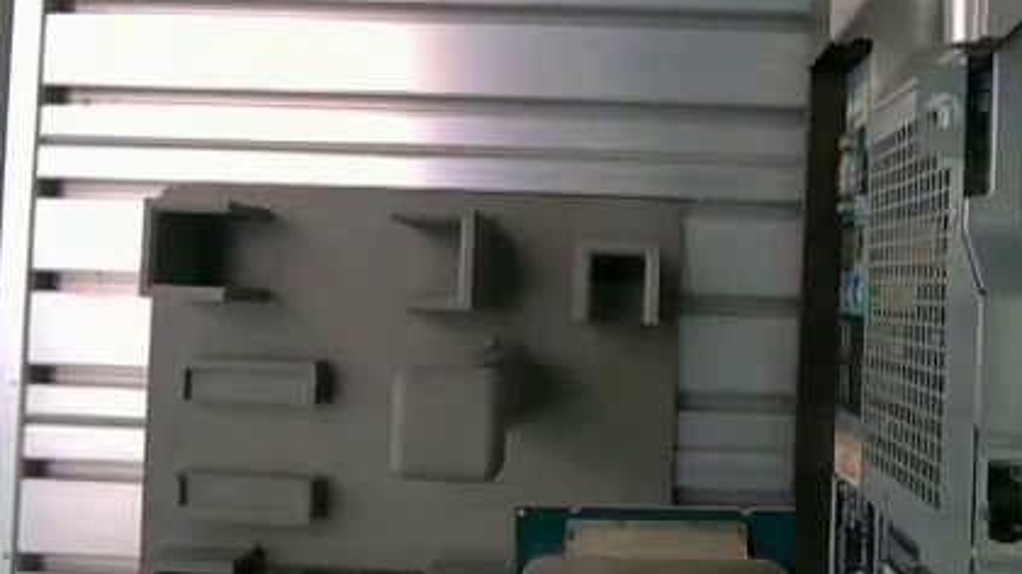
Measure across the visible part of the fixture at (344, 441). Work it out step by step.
True size ≈ 21.8 cm
Edge pixels: (145, 436), (672, 450)
Size in the image = √((672 − 145)² + (450 − 436)²) = 527 px
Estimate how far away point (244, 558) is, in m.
0.385
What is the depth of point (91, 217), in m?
0.410
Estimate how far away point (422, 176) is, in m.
0.407
